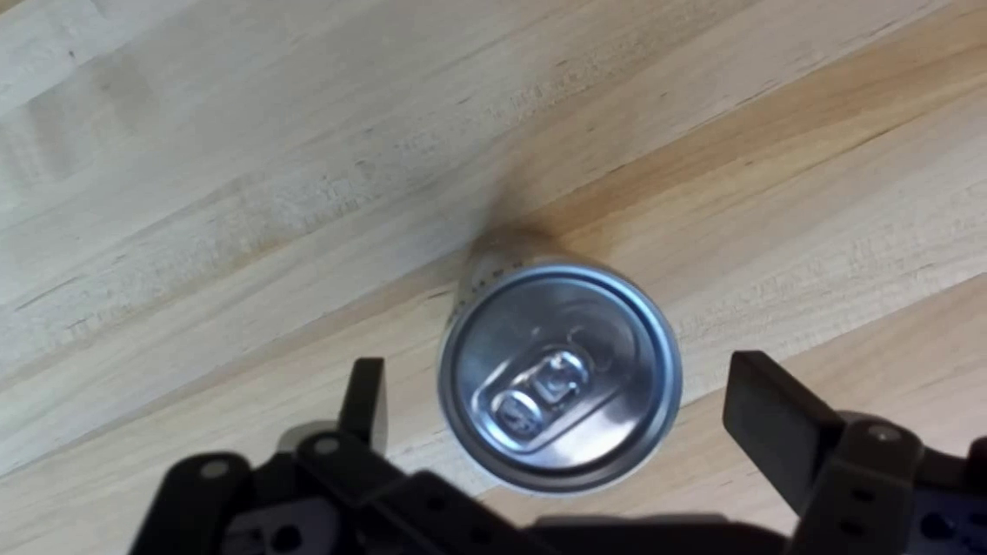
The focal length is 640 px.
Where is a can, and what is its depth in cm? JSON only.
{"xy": [559, 364], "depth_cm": 15.5}
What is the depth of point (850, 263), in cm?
26.0
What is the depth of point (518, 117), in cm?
25.8
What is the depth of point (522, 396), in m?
0.158
